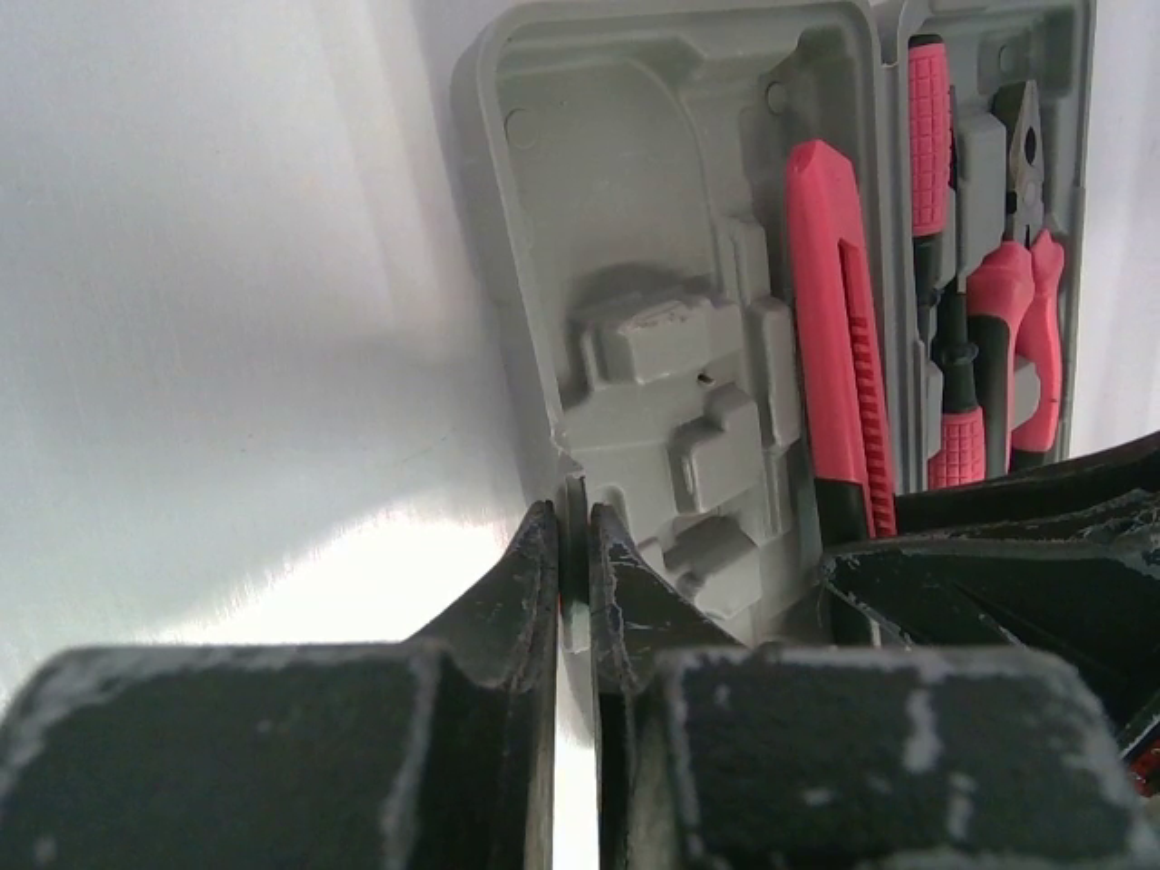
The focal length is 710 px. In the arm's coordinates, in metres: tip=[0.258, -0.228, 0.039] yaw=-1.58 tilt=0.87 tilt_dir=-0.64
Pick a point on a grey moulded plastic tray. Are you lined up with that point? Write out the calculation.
Grey moulded plastic tray: pixel (629, 131)
Where the gripper would land if lowered straight down: (505, 492)
Error right in the picture ≈ 0.033 m
Error up in the picture ≈ 0.086 m
Picture right, in the arm's axes = (cos(yaw), sin(yaw)) = (cos(-1.58), sin(-1.58)) = (-0.009, -1.000)
Picture up, in the arm's axes = (-sin(yaw), cos(yaw)) = (1.000, -0.009)
Move = error right × picture right + error up × picture up = 0.033 × (-0.009, -1.000) + 0.086 × (1.000, -0.009) = (0.086, -0.034) m
Goal = tip + move = (0.258, -0.228) + (0.086, -0.034) = (0.344, -0.262) m
Distance to move = √(0.086² + (-0.034)²) = 0.092 m
Lined up (within 0.02 m)? 0.092 ≥ 0.02, so no
